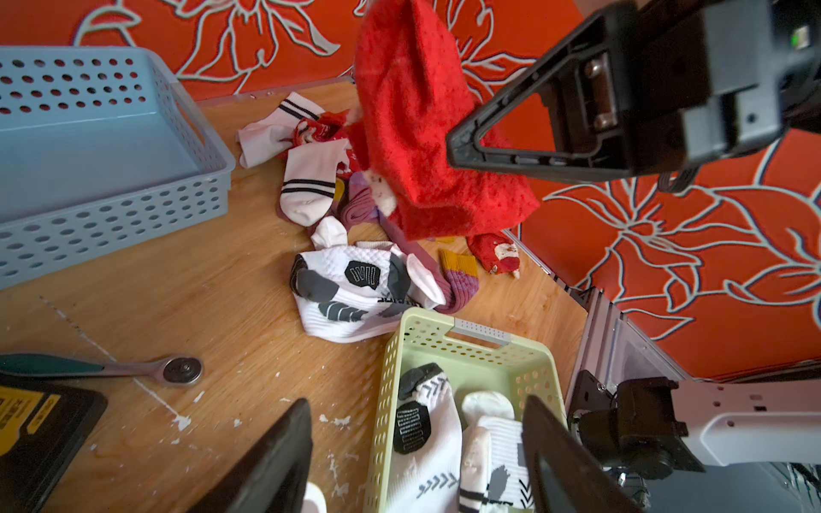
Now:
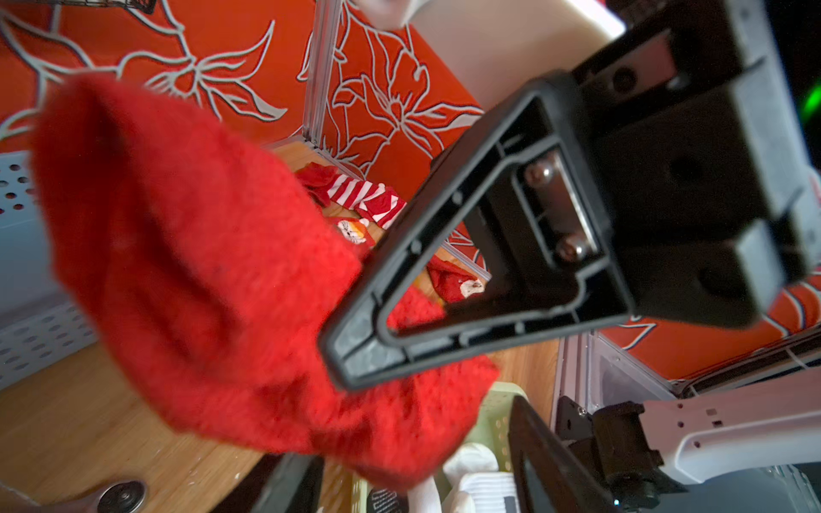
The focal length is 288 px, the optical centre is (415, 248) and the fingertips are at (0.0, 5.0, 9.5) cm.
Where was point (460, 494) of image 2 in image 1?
[479, 429]
